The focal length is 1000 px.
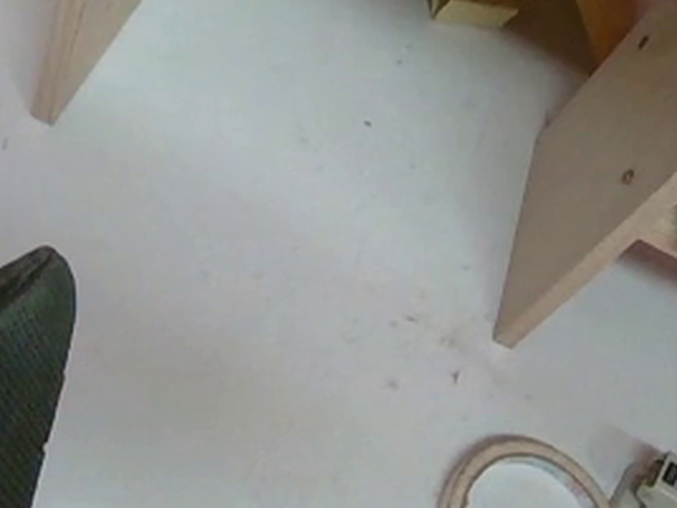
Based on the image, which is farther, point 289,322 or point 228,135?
point 228,135

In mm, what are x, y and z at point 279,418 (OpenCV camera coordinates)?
(-25, 71, 448)

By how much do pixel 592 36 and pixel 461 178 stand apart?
5.84 inches

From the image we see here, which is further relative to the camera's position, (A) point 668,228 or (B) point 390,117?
(B) point 390,117

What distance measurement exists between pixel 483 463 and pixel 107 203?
21.2 cm

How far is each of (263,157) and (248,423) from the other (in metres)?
0.143

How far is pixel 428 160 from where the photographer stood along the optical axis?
0.554 m

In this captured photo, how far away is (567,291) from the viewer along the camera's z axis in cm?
45.9

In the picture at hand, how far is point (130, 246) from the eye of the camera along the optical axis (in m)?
0.464

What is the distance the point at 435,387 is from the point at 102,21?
233 millimetres

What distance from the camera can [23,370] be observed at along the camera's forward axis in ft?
0.437

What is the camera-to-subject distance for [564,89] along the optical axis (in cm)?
62.5

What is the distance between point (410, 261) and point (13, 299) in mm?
394

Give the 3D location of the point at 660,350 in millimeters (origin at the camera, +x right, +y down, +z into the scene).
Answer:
(177, 52, 546)

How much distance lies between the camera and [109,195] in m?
0.472

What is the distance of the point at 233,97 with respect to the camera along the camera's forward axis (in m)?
0.527

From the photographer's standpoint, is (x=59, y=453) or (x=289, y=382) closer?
(x=59, y=453)

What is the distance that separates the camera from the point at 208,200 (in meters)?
0.490

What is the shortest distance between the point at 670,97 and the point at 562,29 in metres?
0.252

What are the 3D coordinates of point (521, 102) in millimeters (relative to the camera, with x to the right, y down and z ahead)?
(114, -94, 606)

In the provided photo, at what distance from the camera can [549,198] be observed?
0.519m

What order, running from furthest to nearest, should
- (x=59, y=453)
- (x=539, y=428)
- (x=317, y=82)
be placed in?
(x=317, y=82) → (x=539, y=428) → (x=59, y=453)

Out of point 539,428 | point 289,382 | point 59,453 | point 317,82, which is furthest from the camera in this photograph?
point 317,82
